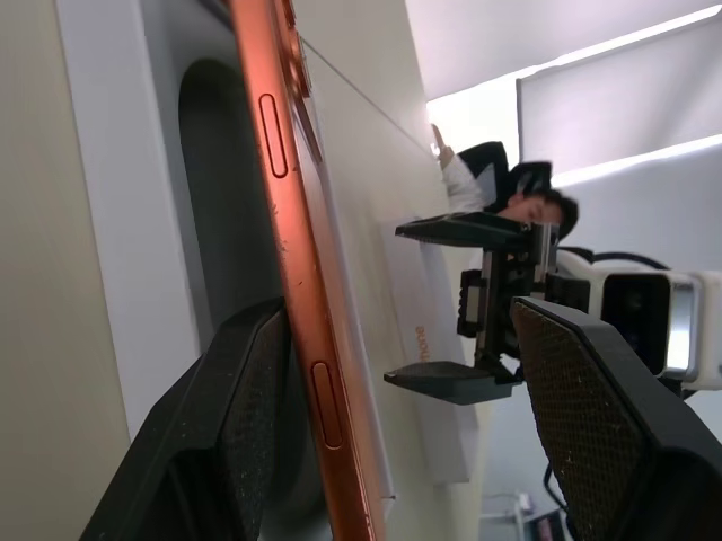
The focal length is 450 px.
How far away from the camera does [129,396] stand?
0.320ft

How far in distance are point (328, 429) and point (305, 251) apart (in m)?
0.035

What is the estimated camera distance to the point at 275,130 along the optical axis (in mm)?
87

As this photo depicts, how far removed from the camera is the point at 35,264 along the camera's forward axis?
86 millimetres

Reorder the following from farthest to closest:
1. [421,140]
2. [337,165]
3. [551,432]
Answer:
[421,140] > [337,165] > [551,432]

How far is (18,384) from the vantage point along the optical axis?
7.9 cm

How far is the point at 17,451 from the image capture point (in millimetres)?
76

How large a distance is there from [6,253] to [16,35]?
0.049m

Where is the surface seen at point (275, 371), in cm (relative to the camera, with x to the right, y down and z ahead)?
(-1.7, 1.9, 8.5)

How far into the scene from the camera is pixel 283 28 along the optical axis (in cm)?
9.5

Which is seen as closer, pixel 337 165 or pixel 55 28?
pixel 55 28

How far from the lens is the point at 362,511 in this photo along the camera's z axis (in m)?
0.084

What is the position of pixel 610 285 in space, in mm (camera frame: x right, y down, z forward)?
(118, 7, 210)

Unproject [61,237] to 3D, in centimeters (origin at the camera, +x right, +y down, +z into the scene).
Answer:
(-6.3, -0.7, 9.2)

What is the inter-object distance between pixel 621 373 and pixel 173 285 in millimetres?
90

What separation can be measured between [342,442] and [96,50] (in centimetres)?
10.8

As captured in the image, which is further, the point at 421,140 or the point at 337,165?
the point at 421,140

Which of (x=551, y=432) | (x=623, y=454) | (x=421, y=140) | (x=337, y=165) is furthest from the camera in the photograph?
(x=421, y=140)

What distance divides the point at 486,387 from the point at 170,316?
15.9cm

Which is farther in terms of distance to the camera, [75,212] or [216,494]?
[75,212]

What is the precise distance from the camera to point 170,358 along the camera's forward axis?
10.0 centimetres

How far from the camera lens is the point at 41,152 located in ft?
0.303
